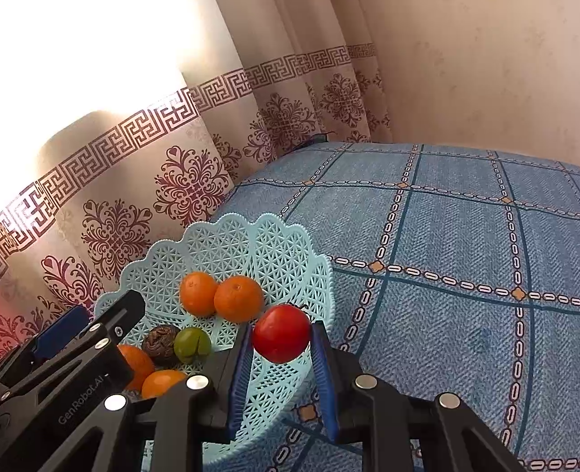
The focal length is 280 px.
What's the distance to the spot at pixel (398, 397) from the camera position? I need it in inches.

Estimated at 2.5 inches.

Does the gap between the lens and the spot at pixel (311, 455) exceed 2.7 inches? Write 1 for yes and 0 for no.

1

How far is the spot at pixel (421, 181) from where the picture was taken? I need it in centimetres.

It's 30.1 centimetres away.

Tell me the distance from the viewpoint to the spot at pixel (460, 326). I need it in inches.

I'd say 6.3 inches.

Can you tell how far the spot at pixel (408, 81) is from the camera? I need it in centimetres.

The camera is 82.2 centimetres from the spot at pixel (408, 81).

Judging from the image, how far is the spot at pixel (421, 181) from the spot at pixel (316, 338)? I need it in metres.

They're about 0.269 metres apart.

